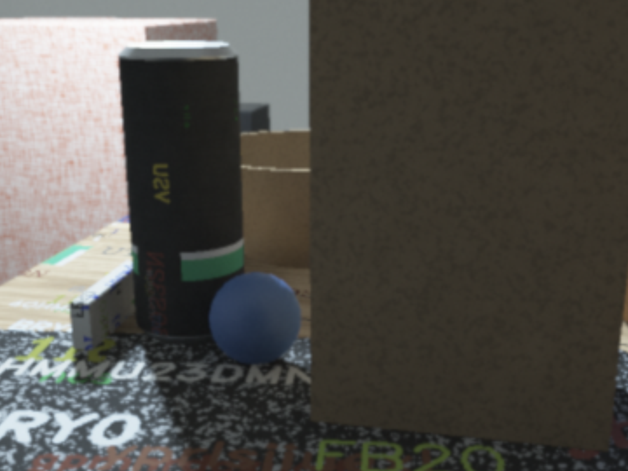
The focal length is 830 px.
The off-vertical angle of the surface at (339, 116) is 0°.
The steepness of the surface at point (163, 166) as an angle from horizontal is 90°.
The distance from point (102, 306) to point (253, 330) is 0.09 metres.
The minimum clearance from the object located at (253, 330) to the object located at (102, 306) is 0.06 metres.
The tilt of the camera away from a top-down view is 74°.
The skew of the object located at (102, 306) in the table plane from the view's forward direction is 11°.
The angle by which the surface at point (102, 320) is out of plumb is 0°.
